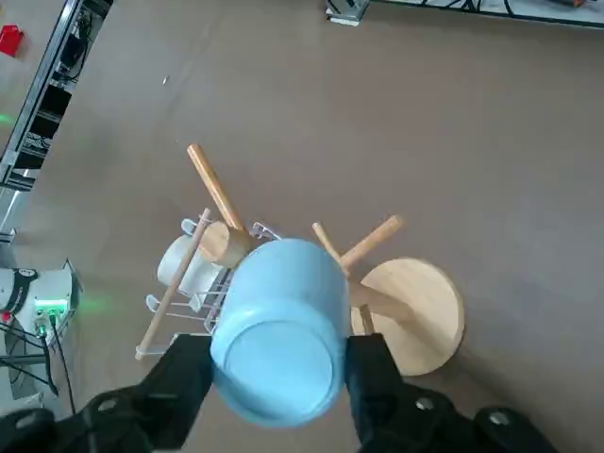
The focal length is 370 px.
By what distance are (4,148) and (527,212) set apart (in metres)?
2.602

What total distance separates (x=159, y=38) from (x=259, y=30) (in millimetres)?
466

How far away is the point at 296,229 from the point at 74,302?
82.6 cm

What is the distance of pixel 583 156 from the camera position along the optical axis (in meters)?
0.408

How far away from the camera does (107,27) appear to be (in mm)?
1400

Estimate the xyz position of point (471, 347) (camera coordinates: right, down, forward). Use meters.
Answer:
(0.200, 0.141, 0.436)

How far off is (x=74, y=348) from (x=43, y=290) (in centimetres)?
18.5

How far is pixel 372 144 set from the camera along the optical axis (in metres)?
0.578

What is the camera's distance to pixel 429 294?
0.465 meters

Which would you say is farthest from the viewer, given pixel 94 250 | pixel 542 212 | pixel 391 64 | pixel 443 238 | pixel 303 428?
pixel 94 250

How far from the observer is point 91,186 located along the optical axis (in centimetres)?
118.0

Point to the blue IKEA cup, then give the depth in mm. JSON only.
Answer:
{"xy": [283, 321], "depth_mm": 119}

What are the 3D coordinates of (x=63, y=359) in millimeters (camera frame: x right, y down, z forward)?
(-686, 366, 1028)

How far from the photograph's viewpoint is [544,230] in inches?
16.39

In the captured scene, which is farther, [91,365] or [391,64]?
[91,365]

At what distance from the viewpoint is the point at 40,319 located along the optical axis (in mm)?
1019

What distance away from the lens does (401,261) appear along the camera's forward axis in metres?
0.497

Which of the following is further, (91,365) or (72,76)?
(72,76)
